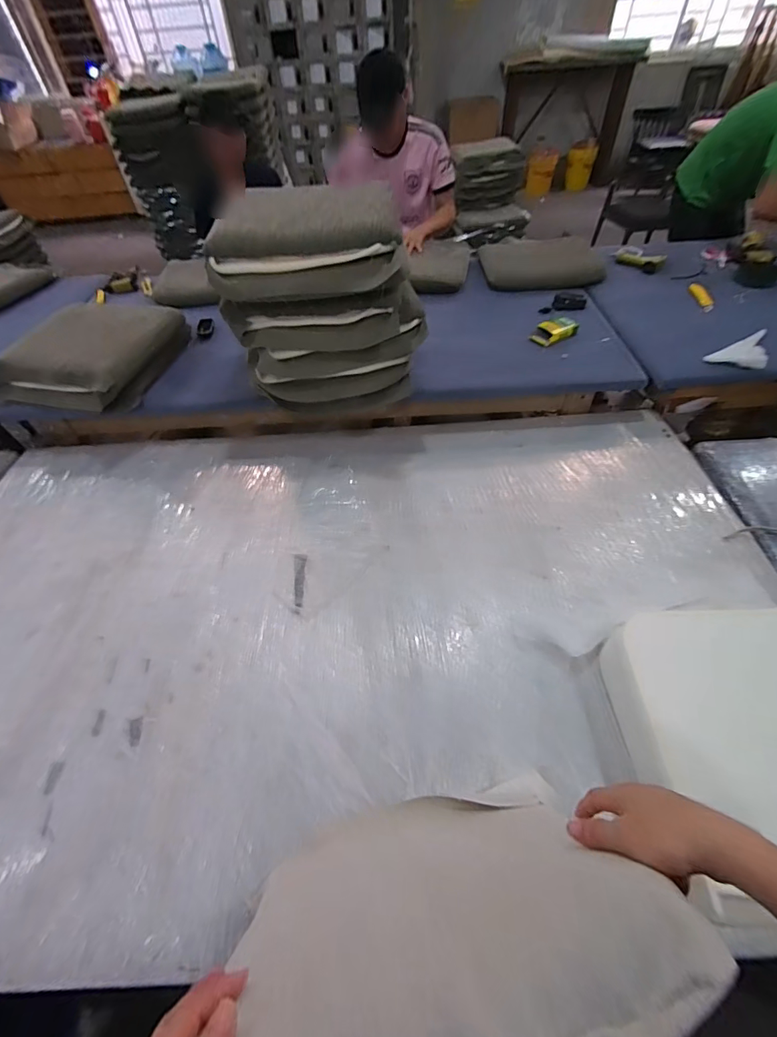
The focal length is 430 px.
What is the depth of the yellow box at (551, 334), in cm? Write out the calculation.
Opposite edges: (530, 341), (576, 322)
True size ≈ 16.0 cm
Size in the image = √((576 - 530)² + (341 - 322)²) = 50 px
Depth = focal length × true size / size in the image = 430 × 16.0 / 50 = 137.6 cm
